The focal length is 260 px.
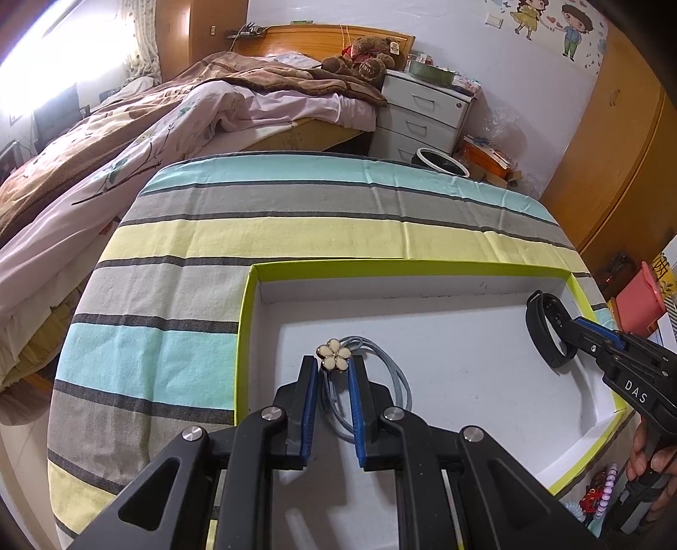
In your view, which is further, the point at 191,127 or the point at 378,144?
the point at 378,144

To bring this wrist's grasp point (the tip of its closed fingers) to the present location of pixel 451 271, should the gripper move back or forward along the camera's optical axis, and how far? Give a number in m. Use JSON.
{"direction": "forward", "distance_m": 0.025}

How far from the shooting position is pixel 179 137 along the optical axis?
1.265ft

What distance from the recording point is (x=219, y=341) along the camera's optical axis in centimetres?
13.4

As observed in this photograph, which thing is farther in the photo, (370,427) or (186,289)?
(186,289)

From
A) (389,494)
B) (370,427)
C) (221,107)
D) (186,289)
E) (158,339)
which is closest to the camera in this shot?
(370,427)

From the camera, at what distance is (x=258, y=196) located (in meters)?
0.21

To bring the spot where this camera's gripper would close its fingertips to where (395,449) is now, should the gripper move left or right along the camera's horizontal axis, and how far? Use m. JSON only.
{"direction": "right", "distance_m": 0.017}

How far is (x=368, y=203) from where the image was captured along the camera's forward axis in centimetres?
22.5

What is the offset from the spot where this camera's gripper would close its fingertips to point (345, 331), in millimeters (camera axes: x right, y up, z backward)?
(5, 15, -16)

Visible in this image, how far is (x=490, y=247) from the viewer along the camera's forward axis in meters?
0.22

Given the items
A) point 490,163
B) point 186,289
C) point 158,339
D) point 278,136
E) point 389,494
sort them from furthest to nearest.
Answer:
point 490,163 → point 278,136 → point 186,289 → point 158,339 → point 389,494

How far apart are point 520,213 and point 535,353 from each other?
22.6cm

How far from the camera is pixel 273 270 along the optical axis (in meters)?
0.13

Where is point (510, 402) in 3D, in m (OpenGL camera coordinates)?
(0.113, -0.069, -0.130)

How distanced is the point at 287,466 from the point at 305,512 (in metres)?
0.06

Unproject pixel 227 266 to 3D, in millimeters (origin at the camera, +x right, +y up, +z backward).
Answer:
(-73, 20, -166)

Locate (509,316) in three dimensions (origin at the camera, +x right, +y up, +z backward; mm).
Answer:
(136, -16, -170)

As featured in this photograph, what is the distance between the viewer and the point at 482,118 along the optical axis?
1.02 metres

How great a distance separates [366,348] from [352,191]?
15.8 centimetres

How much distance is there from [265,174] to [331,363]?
0.664ft

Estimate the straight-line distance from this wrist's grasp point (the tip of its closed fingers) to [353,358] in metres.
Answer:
0.02

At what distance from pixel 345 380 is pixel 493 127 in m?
1.60

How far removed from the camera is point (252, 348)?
0.12m

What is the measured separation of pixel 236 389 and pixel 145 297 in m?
0.11

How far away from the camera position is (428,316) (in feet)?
0.53

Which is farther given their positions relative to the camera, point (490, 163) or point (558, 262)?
point (490, 163)
